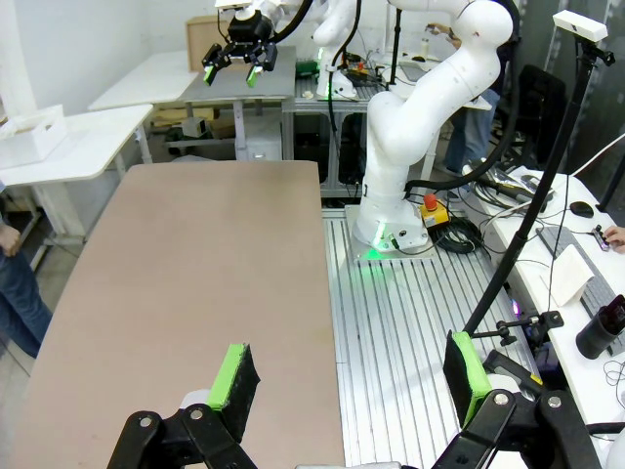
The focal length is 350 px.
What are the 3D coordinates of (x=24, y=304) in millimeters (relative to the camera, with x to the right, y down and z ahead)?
(-1120, 243, 1035)

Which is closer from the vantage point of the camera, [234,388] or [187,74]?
[234,388]

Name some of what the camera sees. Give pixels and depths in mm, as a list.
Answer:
- basket (28, 141): 1035 mm

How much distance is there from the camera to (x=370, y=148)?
2.805ft

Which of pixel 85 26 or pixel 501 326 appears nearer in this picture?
pixel 501 326

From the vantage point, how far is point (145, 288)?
68.3 centimetres

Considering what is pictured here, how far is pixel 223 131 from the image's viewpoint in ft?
6.865

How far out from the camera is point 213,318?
0.642 metres

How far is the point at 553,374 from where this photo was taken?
0.663 metres

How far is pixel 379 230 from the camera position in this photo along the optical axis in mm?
954

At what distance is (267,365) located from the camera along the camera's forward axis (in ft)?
1.889

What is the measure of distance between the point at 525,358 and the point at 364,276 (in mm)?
476

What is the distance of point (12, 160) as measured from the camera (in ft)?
3.464

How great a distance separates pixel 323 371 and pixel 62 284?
1.873 metres

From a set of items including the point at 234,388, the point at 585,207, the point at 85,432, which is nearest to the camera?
the point at 234,388

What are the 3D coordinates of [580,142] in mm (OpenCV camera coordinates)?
(2471, -921, 2529)

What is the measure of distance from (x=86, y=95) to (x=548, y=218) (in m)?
2.619

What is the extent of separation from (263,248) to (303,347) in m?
0.263
